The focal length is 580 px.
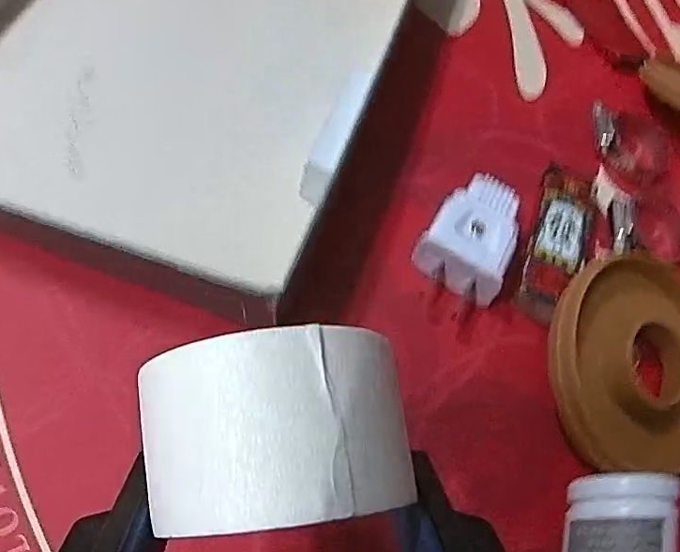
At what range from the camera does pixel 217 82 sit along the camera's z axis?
0.229 meters

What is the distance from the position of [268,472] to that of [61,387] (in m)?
0.126

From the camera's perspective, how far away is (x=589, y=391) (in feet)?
0.601

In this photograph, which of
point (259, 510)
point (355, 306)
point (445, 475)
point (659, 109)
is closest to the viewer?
point (259, 510)

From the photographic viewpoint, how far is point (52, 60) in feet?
0.751

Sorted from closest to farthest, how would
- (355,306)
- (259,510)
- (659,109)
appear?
(259,510) < (355,306) < (659,109)

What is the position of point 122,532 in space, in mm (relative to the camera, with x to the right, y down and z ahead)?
(-34, 40, 79)

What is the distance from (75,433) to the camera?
0.549ft

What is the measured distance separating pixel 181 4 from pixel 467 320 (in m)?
0.197

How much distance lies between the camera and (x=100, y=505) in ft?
0.521

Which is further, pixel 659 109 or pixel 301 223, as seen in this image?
pixel 659 109

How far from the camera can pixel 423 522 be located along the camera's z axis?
3.50 inches

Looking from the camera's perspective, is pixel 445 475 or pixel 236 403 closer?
pixel 236 403

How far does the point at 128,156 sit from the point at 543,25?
22.5cm

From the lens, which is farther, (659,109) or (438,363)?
(659,109)

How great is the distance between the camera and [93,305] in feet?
0.612

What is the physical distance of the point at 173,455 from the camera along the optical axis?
8.3 cm

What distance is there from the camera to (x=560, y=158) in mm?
239

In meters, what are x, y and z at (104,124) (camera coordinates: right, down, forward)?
(-0.094, -0.063, 0.214)

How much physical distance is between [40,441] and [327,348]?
0.424 feet

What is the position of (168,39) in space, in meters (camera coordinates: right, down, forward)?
(-0.075, -0.109, 0.238)

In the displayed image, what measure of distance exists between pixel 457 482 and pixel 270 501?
0.381ft

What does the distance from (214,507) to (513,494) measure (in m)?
0.131
